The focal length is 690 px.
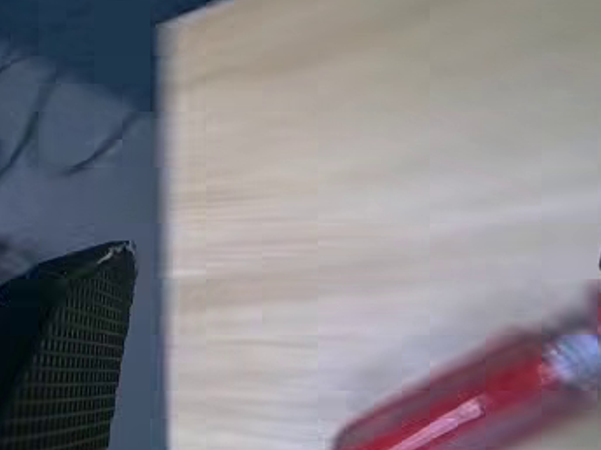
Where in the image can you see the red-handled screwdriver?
[493,409]

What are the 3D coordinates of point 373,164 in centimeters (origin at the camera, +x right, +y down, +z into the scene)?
(2.4, -2.0, 22.5)

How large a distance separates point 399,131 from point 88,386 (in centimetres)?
15.9

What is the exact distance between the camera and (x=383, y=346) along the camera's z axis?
0.688 feet

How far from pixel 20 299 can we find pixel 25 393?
1.4 cm

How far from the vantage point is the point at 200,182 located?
26.5 cm

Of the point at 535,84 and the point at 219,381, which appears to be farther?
the point at 219,381

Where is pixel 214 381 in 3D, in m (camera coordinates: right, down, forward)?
(-0.030, 0.054, 0.243)

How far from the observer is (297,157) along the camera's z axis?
0.24 meters

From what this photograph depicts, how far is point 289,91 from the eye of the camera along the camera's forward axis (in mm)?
250

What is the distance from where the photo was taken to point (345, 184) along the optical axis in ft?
0.75

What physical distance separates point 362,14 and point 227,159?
2.85 inches

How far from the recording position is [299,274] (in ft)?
0.76

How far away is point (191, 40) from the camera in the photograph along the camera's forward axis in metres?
0.28

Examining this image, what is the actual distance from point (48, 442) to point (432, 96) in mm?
174

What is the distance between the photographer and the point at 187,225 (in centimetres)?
26.5

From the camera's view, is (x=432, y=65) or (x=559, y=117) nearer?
(x=559, y=117)
